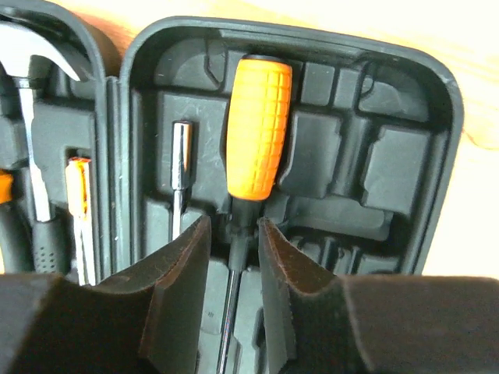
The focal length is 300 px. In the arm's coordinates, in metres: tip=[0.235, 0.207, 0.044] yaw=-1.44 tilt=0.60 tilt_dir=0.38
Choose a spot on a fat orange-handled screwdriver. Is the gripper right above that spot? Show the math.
Fat orange-handled screwdriver: at (260, 125)
Going straight down, the gripper lands at: (236, 220)
Gap right in the picture ~ 0.012 m
Gap up in the picture ~ 0.048 m
Picture right, in the arm's axes = (cos(yaw), sin(yaw)) = (cos(-1.44), sin(-1.44)) = (0.130, -0.991)
Picture up, in the arm's axes = (-sin(yaw), cos(yaw)) = (0.991, 0.130)
Move = gap right * picture right + gap up * picture up = 0.012 * (0.130, -0.991) + 0.048 * (0.991, 0.130) = (0.049, -0.006) m
New position = tip + move = (0.235, 0.207) + (0.049, -0.006) = (0.284, 0.201) m
Distance to move = sqrt(0.049**2 + (-0.006)**2) = 0.049 m
Lined up (within 0.02 m)? 0.049 >= 0.02, so no
